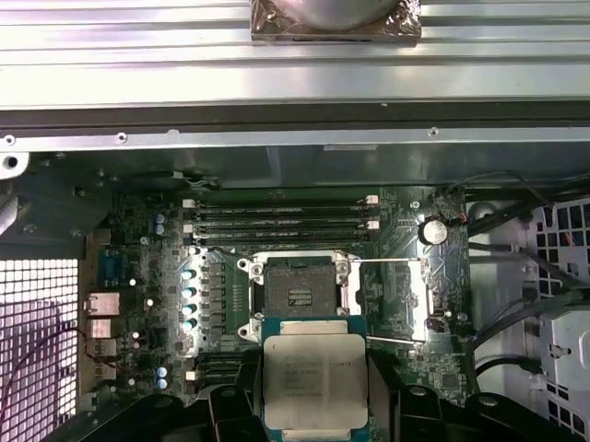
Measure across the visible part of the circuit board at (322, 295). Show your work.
Real span ~ 28.1 cm
Opposite edges: (120, 295), (469, 295)
Apparent span = 469 - 120 = 349 px
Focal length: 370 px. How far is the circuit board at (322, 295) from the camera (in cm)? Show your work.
Depth = focal length * real span / apparent span = 370 * 28.1 / 349 = 29.8 cm
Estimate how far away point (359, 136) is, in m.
0.162
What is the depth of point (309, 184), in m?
0.303
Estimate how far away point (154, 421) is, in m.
0.097
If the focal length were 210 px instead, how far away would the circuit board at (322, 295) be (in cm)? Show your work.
Depth = focal length * real span / apparent span = 210 * 28.1 / 349 = 16.9 cm
